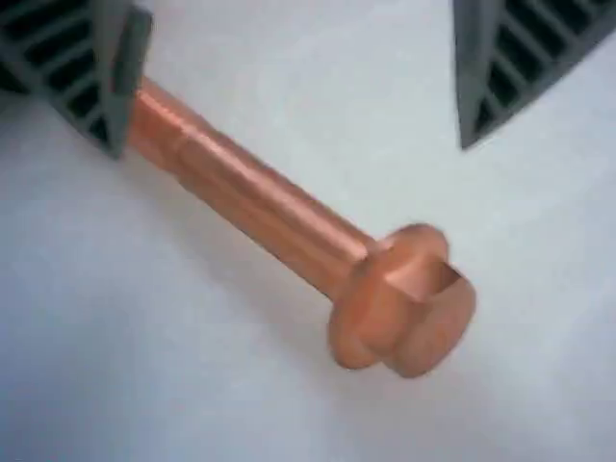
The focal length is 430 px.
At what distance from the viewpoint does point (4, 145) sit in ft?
0.512

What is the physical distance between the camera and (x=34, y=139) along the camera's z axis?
15.3 cm

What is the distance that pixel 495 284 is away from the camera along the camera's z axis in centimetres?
15.4

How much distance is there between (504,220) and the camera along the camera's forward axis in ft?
0.460

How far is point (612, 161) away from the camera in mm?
125

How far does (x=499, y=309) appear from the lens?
159mm

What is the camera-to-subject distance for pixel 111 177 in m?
0.156
